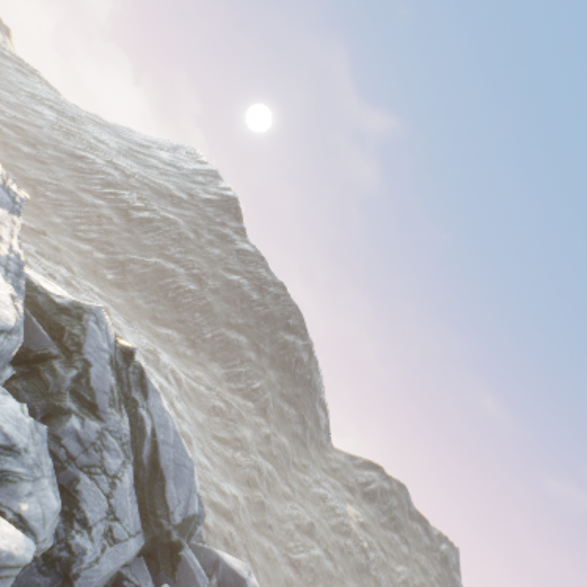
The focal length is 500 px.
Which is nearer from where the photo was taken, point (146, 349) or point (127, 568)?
point (127, 568)

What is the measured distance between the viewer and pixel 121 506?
20495 mm

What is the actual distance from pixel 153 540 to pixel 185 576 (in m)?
2.48

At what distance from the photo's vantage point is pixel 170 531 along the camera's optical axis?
23.2 metres

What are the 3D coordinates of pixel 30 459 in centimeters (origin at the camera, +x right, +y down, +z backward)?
(-832, 522, -1590)

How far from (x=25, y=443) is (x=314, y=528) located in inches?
2784

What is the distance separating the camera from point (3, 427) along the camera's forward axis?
15187 millimetres

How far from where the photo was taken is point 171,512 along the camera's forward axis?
23.7 metres

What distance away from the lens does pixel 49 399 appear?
20522 mm

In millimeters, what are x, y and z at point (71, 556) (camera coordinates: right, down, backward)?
(-7782, 9174, -17640)

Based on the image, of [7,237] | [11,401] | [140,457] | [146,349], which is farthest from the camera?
[146,349]

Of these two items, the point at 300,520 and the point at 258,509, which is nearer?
the point at 258,509

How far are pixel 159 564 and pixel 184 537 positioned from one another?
11.7 ft

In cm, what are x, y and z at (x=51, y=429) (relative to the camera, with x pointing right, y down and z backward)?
(-939, 524, -1943)

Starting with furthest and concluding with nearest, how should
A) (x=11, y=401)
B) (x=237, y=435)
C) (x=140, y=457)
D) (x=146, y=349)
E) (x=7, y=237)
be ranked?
(x=237, y=435) → (x=146, y=349) → (x=140, y=457) → (x=7, y=237) → (x=11, y=401)

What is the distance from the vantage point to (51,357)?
841 inches

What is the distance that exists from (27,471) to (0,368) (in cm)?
390

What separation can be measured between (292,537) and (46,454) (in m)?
61.2

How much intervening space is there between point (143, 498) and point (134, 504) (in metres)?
1.97

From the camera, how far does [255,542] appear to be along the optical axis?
5960 centimetres

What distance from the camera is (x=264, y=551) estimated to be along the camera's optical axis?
2373 inches

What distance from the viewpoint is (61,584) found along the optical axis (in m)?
17.4

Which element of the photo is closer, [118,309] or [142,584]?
[142,584]
